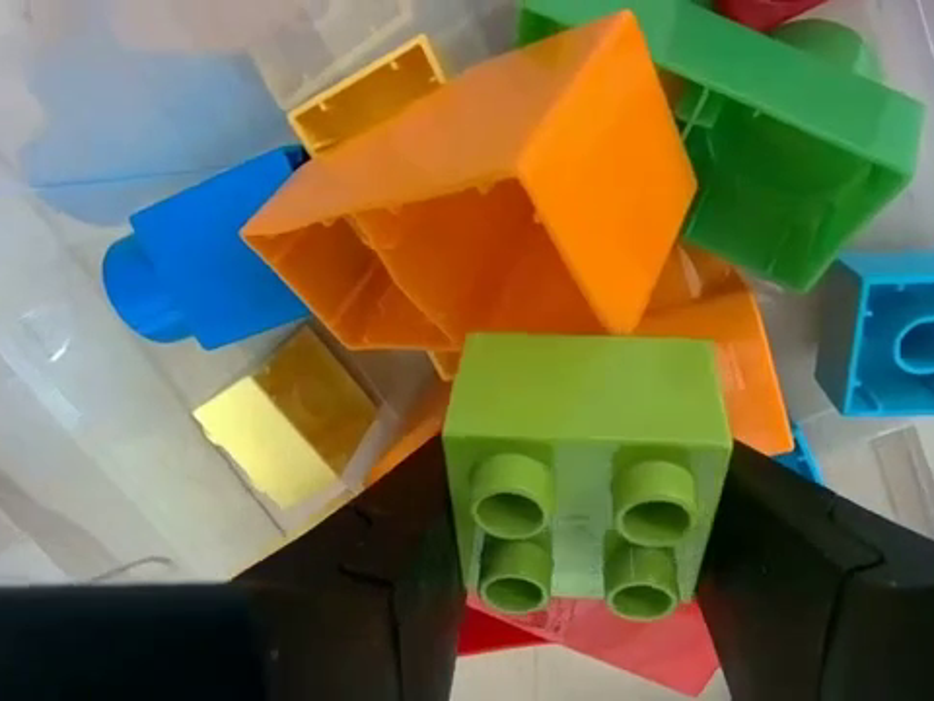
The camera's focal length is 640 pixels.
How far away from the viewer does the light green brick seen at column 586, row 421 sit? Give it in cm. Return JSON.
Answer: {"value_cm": 7.6}
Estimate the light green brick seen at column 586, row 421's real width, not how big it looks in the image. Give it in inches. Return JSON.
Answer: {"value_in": 1.3}
